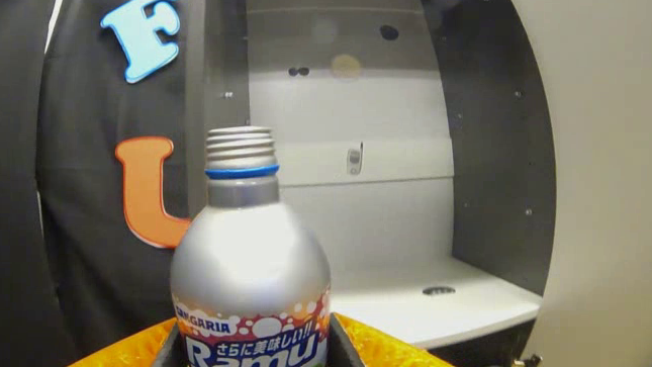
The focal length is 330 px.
The distance between the lens and the silver bottle near (250, 285) is 0.093 meters.
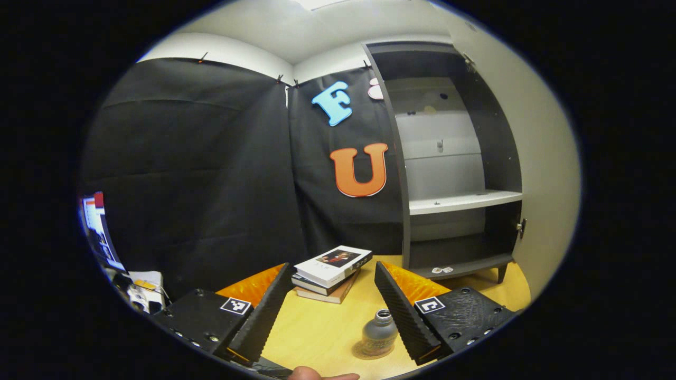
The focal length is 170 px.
The distance between the lens and the cabinet near (454, 174) is 0.528 meters.
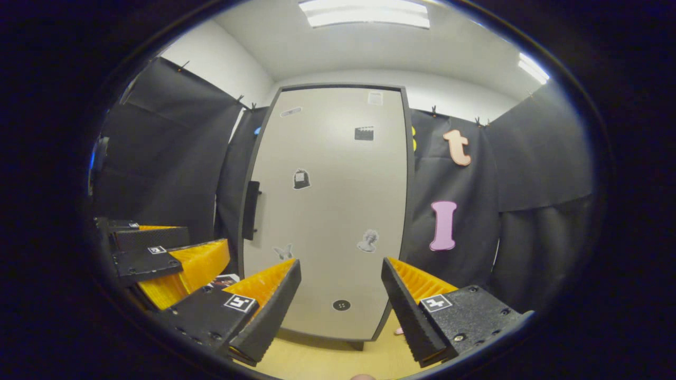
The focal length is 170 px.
The distance between the lens and the tall cabinet near (327, 211) is 0.346 meters.
